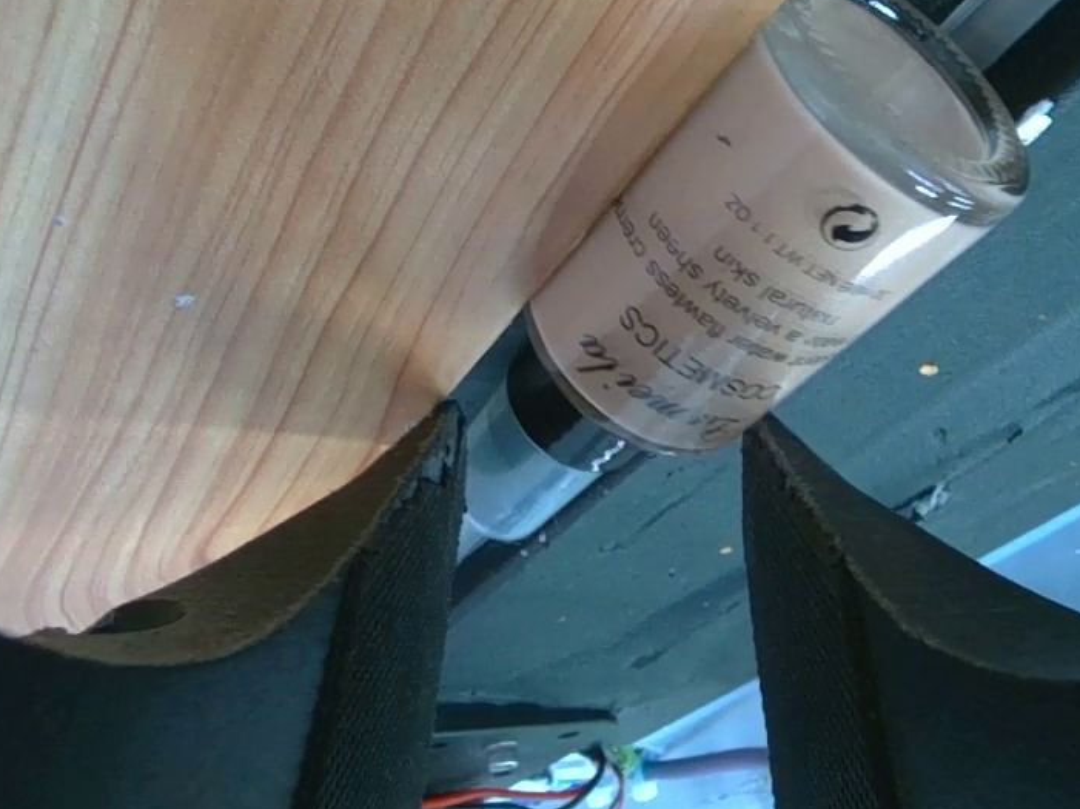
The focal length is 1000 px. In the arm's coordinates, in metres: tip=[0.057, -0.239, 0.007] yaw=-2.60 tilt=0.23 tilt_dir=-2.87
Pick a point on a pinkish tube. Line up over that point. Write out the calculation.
Pinkish tube: pixel (768, 276)
Where the gripper would land: (602, 420)
Offset right in the image ≈ 0.015 m
Offset up in the image ≈ 0.050 m
Image right, in the arm's axes = (cos(yaw), sin(yaw)) = (cos(-2.60), sin(-2.60)) = (-0.857, -0.516)
Image up, in the arm's axes = (-sin(yaw), cos(yaw)) = (0.516, -0.857)
Move = offset right · image right + offset up · image up = 0.015 · (-0.857, -0.516) + 0.050 · (0.516, -0.857) = (0.013, -0.051) m
Target = tip + move = (0.057, -0.239) + (0.013, -0.051) = (0.070, -0.290) m
Length of the move = √(0.013² + (-0.051)²) = 0.053 m
Lined up already (within 0.02 m)? 0.053 ≥ 0.02, so no
